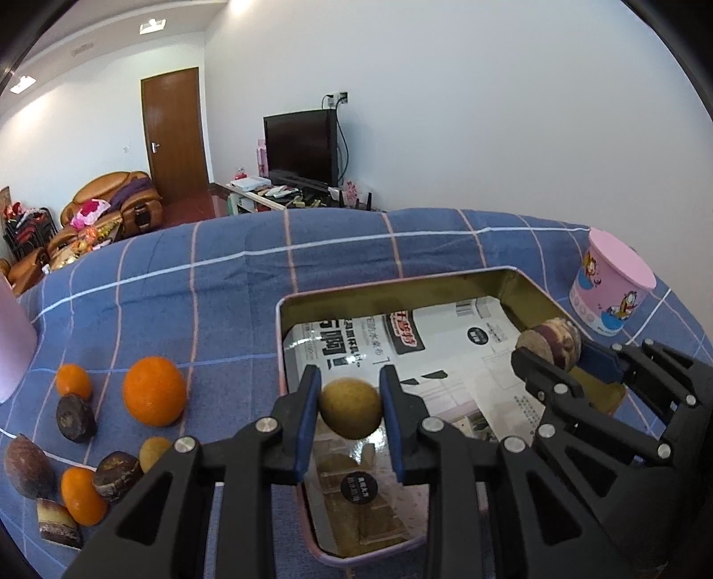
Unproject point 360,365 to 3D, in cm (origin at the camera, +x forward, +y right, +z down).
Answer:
(18.4, 0.8, 4.2)

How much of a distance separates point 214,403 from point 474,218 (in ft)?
0.956

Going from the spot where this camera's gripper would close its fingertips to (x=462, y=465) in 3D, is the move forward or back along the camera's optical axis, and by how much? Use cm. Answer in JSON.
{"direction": "back", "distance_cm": 7.3}

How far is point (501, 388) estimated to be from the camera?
16.5 cm

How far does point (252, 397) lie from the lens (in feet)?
0.536

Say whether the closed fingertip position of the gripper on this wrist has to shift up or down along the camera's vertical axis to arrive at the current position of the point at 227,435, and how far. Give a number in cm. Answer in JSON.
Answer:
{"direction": "down", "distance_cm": 4.5}

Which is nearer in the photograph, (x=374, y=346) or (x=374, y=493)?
(x=374, y=493)

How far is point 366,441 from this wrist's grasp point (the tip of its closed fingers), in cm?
4.6

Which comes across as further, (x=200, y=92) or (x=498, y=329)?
(x=200, y=92)

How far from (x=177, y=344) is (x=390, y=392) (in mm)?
182

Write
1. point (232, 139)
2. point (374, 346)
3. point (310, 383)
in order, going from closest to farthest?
point (310, 383), point (374, 346), point (232, 139)

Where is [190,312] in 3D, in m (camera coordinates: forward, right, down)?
(0.205, -0.134, 0.007)

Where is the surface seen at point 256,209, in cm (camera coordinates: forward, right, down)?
(175.7, -64.3, -66.2)

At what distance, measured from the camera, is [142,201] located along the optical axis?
217.7 centimetres

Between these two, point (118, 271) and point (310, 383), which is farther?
point (118, 271)

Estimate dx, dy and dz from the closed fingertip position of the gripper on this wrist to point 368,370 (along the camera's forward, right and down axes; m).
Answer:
(0.052, 0.014, 0.010)

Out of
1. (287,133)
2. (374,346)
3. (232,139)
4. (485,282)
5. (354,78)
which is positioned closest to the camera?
(374,346)

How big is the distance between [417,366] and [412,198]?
1189mm

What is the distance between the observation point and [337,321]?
0.653ft

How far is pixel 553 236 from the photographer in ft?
0.860

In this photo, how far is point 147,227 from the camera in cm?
232.5

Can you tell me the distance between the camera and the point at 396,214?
249 mm

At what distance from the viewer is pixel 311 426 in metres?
0.087

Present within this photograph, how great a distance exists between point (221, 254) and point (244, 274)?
0.029 m

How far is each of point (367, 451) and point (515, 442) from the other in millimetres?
94

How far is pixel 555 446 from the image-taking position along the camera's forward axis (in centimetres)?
6.0

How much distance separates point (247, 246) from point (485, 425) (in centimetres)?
22.8
